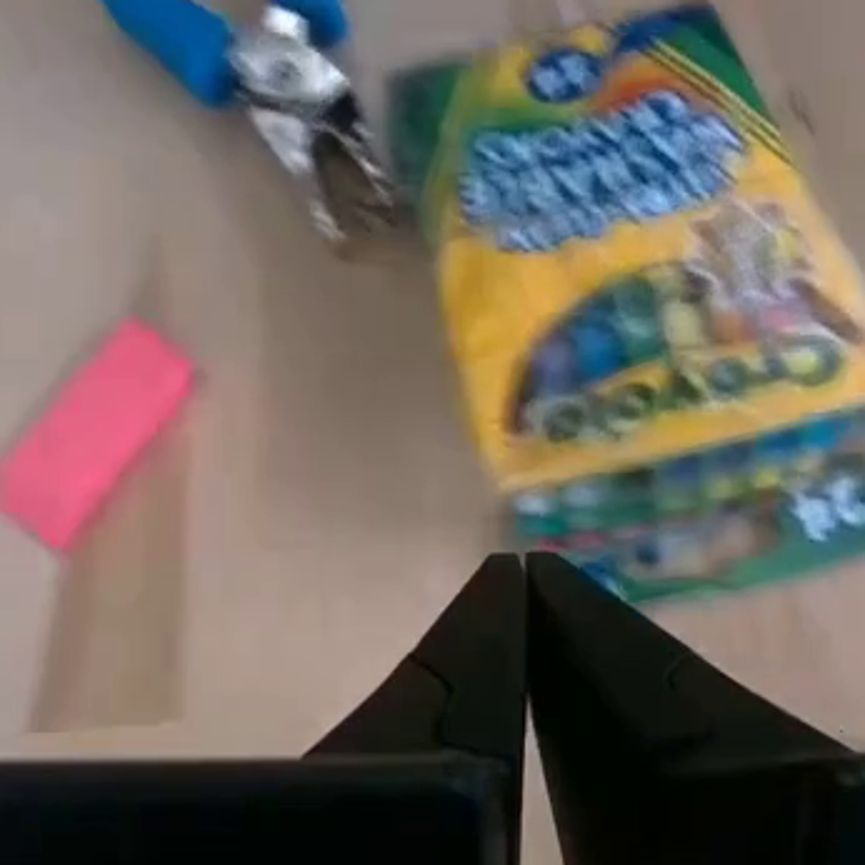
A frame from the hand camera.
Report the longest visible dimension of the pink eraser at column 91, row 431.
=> 1.9 inches
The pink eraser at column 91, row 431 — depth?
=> 6.9 inches
